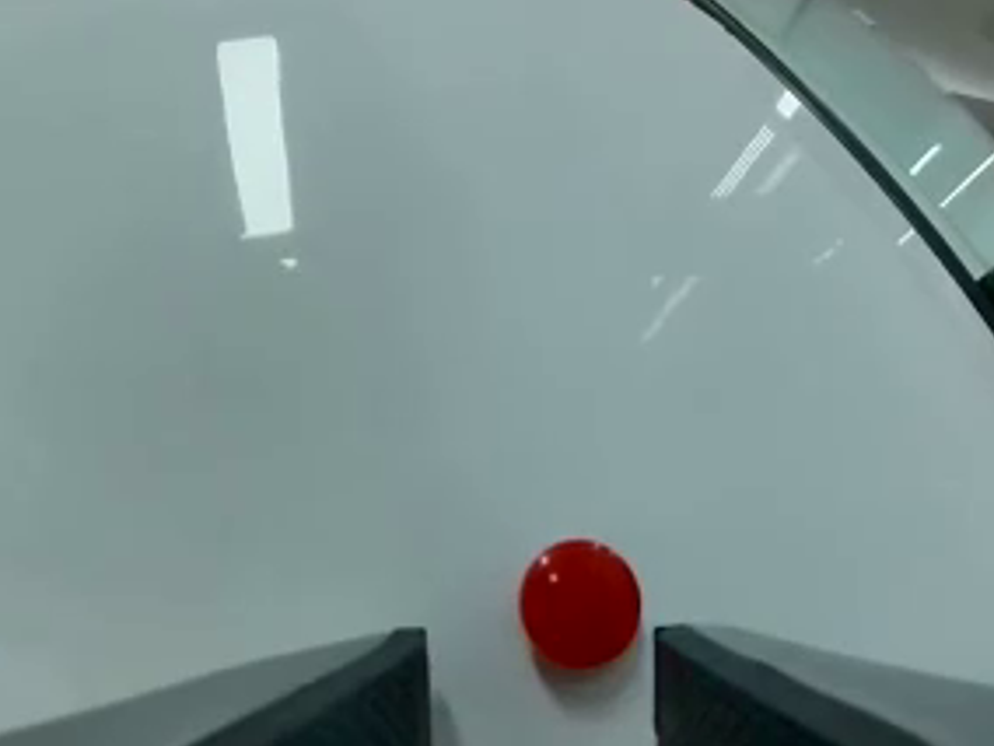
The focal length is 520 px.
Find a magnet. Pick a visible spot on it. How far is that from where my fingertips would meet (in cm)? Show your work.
Where the fingertips would meet: at (583, 616), depth ~ 11.0 cm
Magnet: at (582, 607), depth ~ 11.9 cm
Ahead = object depth - fingertip depth = 11.9 - 11.0 = 0.9 cm
Right of the fingertips ~ 0.1 cm
Down from the fingertips ~ 0.2 cm
Total distance = sqrt(ahead**2 + right**2 + down**2) = sqrt(0.9**2 + 0.1**2 + 0.2**2) = 0.9 cm
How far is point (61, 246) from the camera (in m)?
0.12
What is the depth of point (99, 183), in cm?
13.8
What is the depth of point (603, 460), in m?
0.14
